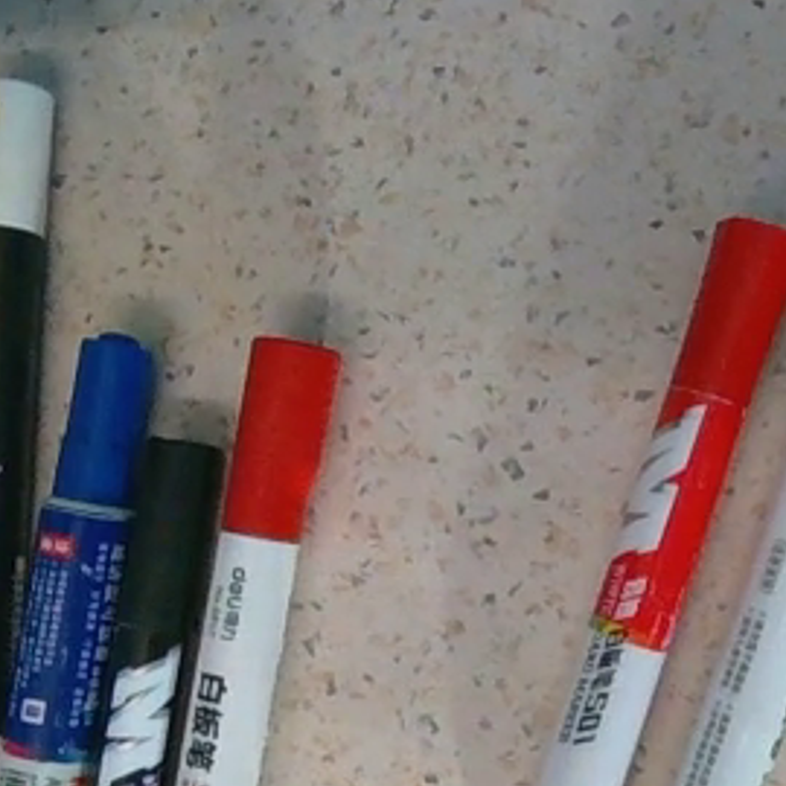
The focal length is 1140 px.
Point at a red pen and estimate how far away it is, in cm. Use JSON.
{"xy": [650, 604], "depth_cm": 19.7}
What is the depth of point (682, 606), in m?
0.209
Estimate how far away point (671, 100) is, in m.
0.213
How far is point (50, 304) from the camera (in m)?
0.246
